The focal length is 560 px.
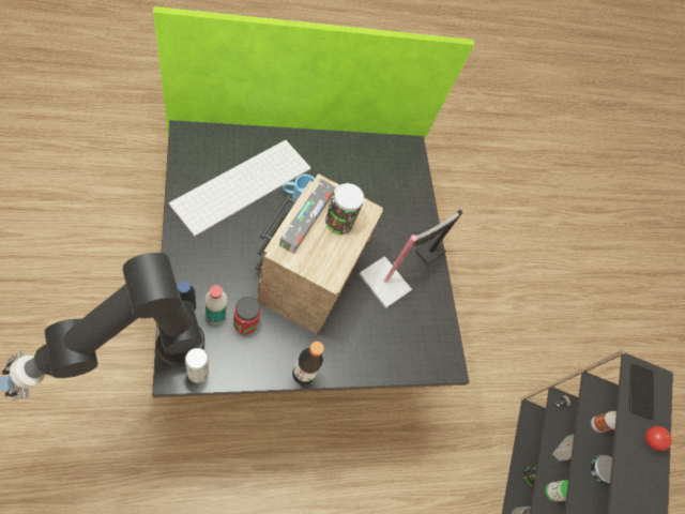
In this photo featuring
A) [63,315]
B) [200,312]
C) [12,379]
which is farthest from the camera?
[63,315]

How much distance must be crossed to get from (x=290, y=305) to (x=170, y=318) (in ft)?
1.21

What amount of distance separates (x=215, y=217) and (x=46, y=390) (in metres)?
0.99

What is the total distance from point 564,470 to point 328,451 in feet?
2.84

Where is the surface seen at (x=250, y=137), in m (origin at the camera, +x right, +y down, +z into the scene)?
(-0.297, -0.387, 1.809)

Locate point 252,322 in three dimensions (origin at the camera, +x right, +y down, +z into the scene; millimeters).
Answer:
(-233, 169, 1437)

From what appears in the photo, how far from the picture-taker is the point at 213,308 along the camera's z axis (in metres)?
1.41

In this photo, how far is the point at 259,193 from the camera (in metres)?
1.70

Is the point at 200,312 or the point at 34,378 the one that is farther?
the point at 200,312

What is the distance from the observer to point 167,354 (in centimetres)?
141.3

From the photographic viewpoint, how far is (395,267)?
1.56m

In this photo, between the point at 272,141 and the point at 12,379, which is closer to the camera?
the point at 12,379

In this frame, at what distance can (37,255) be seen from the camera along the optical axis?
2.23 m

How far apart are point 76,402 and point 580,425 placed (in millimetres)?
1767

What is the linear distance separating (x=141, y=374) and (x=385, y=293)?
1.05m

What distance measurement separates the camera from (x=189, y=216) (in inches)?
63.72

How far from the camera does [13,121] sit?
2.47 m

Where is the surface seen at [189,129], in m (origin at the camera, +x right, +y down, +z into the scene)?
(-0.485, -0.407, 1.776)

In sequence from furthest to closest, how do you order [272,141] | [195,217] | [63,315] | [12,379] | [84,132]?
[84,132] → [63,315] → [272,141] → [195,217] → [12,379]

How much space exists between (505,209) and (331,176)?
1.32 meters

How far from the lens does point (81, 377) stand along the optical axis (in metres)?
2.06

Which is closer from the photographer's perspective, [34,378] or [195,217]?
[34,378]

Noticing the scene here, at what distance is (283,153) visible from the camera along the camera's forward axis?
178.5 centimetres
